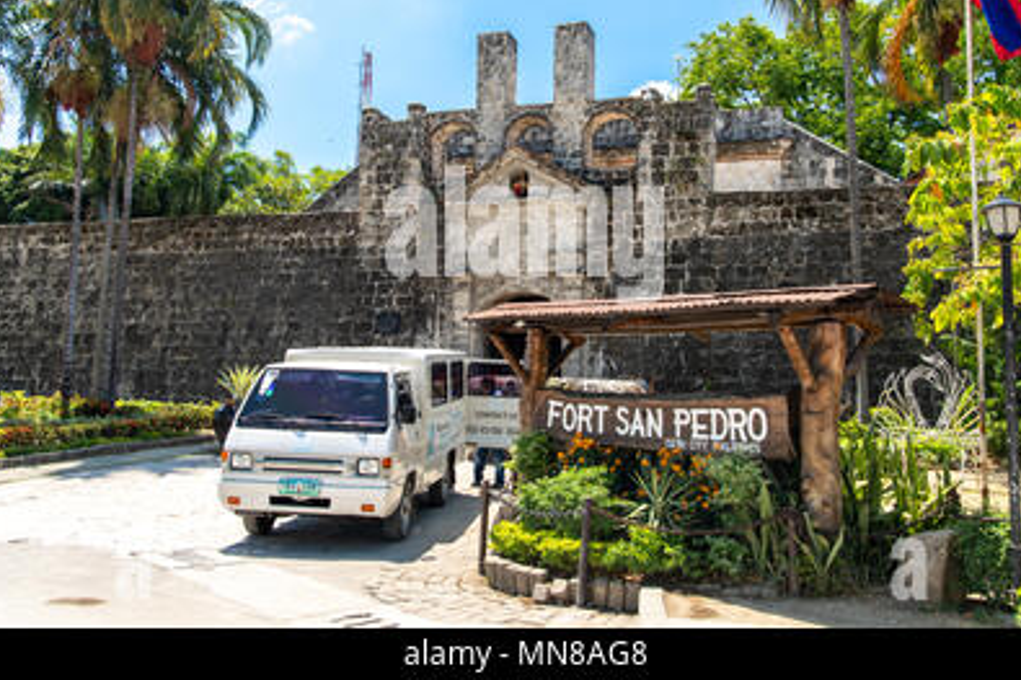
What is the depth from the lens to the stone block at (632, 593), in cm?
655.9
